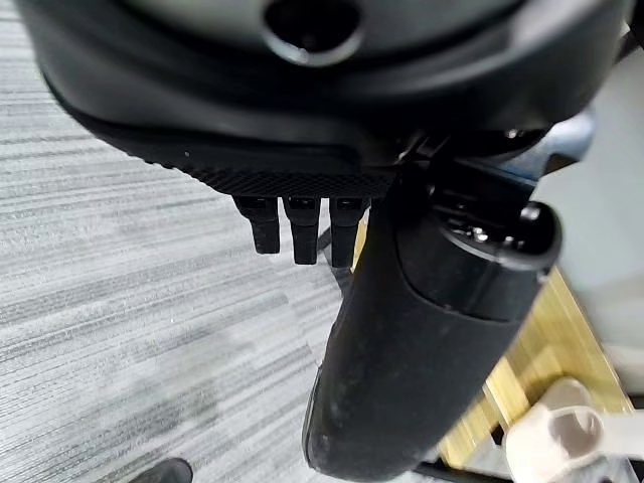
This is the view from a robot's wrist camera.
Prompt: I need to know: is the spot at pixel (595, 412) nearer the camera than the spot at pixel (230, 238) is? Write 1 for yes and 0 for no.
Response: 1

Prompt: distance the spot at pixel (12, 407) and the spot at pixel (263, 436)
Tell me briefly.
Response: Around 0.362 meters, point to point.

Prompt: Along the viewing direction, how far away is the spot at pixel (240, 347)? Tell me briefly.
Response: Maybe 0.568 meters.

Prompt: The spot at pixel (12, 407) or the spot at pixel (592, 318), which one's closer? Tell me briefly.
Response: The spot at pixel (12, 407) is closer to the camera.

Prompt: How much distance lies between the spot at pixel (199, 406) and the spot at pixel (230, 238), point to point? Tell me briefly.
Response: roughly 0.306 meters

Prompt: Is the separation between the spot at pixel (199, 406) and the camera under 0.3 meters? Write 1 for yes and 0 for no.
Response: 0

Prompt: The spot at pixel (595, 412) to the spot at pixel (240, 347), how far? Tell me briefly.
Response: I get 0.579 meters.

